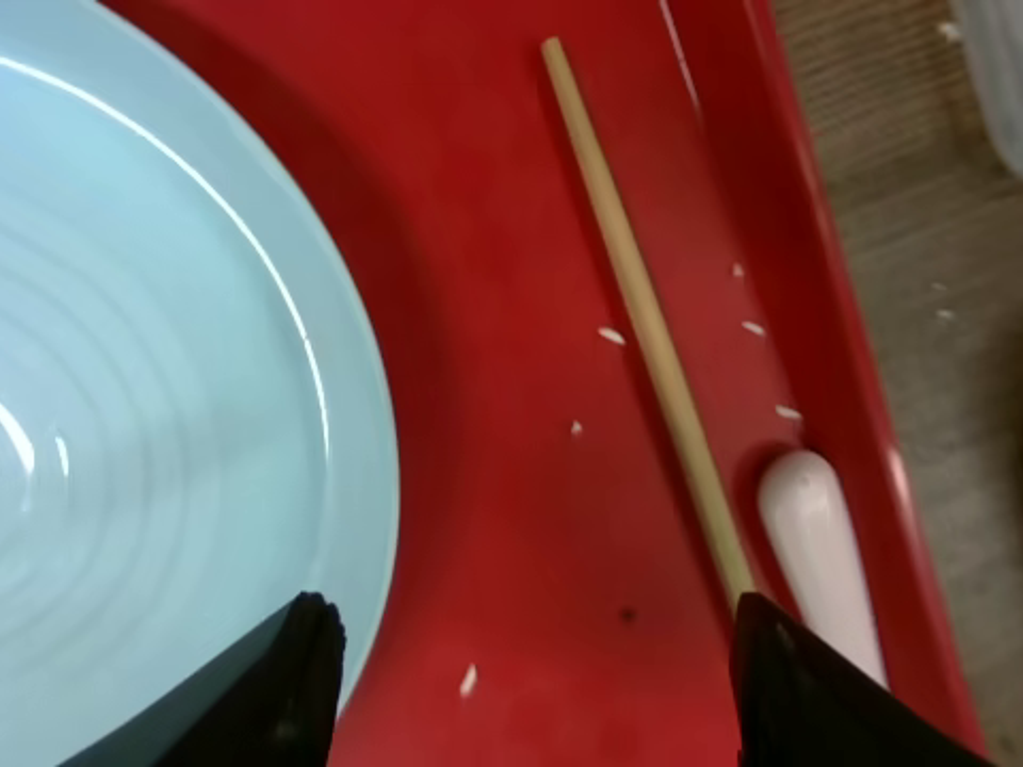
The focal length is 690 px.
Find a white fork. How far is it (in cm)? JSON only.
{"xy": [825, 555], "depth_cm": 17.3}
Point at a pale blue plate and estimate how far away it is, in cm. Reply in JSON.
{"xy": [69, 384], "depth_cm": 13.3}
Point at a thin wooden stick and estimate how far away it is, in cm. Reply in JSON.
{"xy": [644, 341], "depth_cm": 15.9}
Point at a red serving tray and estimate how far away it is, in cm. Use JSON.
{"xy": [516, 427], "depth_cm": 15.7}
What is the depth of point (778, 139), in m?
0.148
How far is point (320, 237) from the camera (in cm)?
13.4
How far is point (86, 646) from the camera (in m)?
0.141
